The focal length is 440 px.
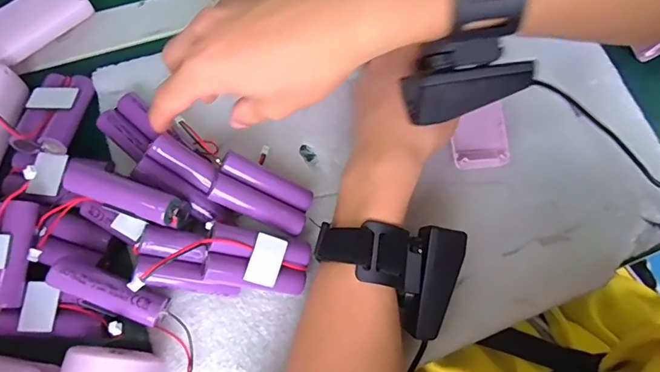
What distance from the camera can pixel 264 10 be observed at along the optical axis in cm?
20.7

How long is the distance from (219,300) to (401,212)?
13.6 centimetres

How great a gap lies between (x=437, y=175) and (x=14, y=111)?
305 mm

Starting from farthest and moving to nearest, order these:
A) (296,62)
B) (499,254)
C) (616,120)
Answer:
(616,120)
(499,254)
(296,62)

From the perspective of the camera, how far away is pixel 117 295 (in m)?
0.254

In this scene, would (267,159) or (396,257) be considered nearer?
(396,257)

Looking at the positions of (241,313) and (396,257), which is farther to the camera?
(241,313)

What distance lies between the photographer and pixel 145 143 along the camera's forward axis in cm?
30.5

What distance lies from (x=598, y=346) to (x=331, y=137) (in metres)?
0.321

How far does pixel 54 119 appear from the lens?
30.1cm

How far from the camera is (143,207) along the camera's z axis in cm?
25.5

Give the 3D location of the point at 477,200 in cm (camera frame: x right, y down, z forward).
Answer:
(11.0, 1.1, 32.6)

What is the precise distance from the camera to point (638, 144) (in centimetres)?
35.1

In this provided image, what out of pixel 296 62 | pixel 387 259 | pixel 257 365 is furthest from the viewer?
pixel 257 365

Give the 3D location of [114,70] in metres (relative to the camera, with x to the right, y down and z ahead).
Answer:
(-0.167, -0.089, 0.337)

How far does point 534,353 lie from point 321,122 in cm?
29.4

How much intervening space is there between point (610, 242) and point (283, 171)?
0.248 metres

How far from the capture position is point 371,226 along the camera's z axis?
9.82 inches

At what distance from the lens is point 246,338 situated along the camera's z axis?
0.288 metres

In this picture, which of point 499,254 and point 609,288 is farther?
point 609,288

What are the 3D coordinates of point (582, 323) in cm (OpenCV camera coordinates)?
(24.7, 13.4, 42.6)

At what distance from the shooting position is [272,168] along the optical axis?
0.324 m

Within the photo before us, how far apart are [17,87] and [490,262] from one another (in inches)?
14.22
